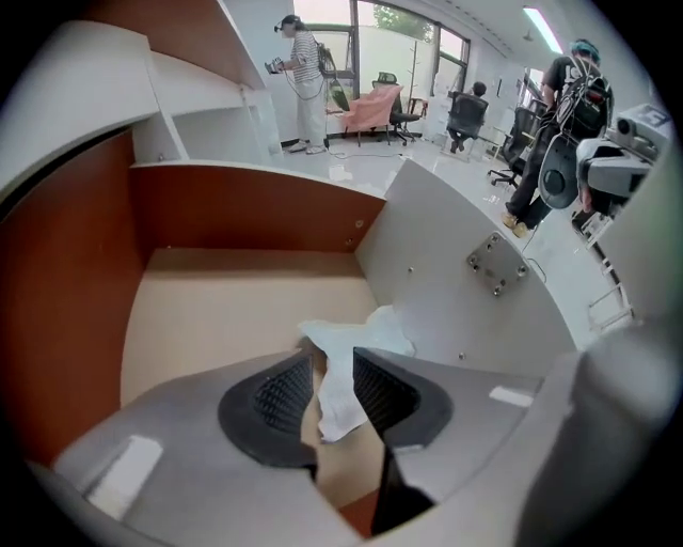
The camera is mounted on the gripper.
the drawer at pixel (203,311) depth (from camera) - 122 millimetres
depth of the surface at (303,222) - 184 millimetres
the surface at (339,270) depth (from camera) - 224 millimetres
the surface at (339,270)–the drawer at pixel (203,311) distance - 167 millimetres
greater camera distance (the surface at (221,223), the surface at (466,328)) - The surface at (221,223)
